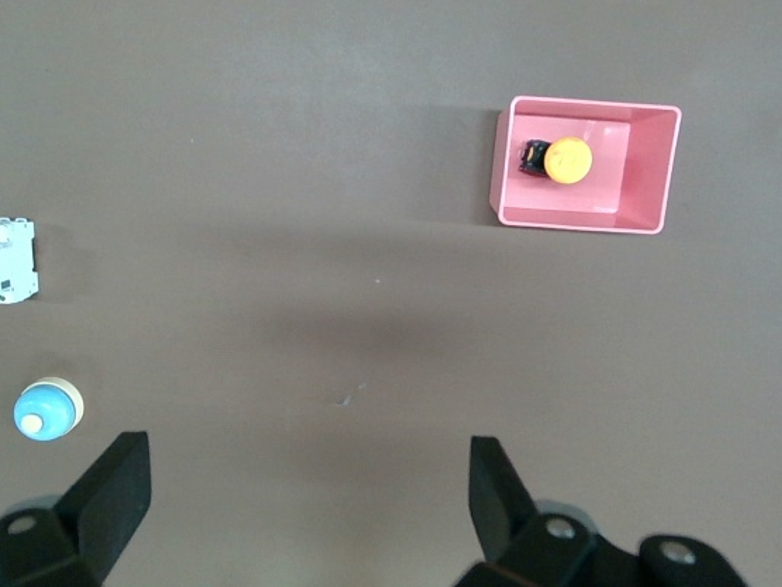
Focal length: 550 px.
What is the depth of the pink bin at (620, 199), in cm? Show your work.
True span ≈ 11.3 cm
Edge pixels: (580, 230), (589, 101)
Span in pixels = √((589 - 580)² + (230 - 101)²) = 129 px
Depth = focal length · true span / span in pixels = 550 · 11.3 / 129 = 48.2 cm
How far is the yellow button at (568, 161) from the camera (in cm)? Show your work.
True span ≈ 3.8 cm
Edge pixels: (568, 137), (568, 183)
Span in pixels = 183 - 137 = 46 px
Depth = focal length · true span / span in pixels = 550 · 3.8 / 46 = 45.4 cm
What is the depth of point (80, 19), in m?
0.512
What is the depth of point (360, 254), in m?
0.550
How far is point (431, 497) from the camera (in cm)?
59.8
